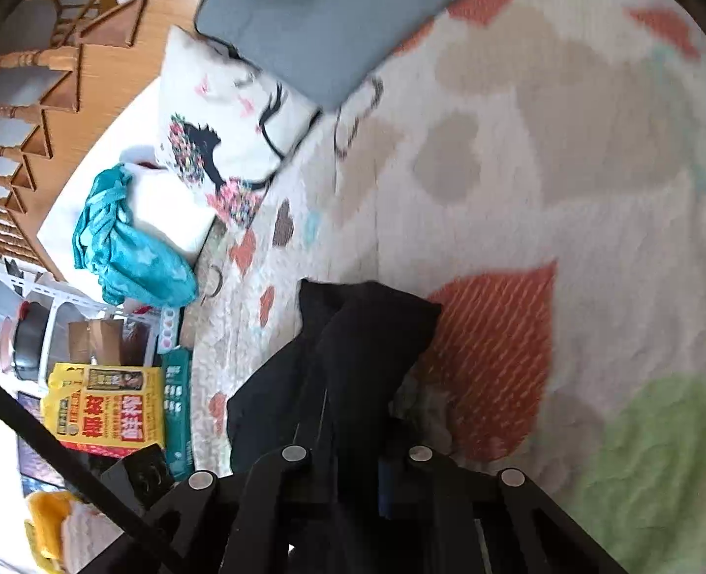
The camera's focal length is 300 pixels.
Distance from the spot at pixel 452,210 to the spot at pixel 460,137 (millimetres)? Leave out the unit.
55
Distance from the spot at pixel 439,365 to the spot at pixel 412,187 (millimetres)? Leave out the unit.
122
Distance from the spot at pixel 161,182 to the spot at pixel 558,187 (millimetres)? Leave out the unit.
852
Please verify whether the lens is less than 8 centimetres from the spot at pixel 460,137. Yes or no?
no
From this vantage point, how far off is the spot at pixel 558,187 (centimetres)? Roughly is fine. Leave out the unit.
11
